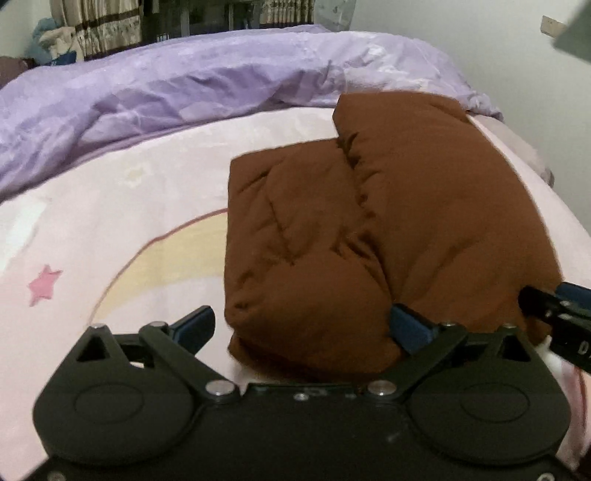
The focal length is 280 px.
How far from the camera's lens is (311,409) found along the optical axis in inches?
2.07

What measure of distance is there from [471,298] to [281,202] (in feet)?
0.466

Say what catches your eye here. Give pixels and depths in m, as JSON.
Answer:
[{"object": "pink bed sheet", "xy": [122, 221], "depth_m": 0.252}]

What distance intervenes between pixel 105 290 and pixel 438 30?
1.778 metres

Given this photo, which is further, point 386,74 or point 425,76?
point 425,76

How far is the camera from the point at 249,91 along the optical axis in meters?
0.422

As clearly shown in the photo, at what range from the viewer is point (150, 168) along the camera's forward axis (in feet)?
1.038

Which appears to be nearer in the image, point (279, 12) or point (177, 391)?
point (177, 391)

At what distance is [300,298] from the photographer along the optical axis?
11.6 centimetres

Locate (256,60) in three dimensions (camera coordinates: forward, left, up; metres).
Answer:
(0.452, 0.089, 0.353)

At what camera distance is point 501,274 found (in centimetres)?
12.5

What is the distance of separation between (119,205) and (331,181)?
0.243 m

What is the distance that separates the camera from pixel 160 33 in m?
2.098

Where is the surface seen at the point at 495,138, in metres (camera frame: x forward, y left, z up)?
(0.468, -0.430, 0.224)

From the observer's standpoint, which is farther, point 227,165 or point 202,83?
point 202,83

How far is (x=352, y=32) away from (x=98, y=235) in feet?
2.591

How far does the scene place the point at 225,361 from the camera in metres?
0.174

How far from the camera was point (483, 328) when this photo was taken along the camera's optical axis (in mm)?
113
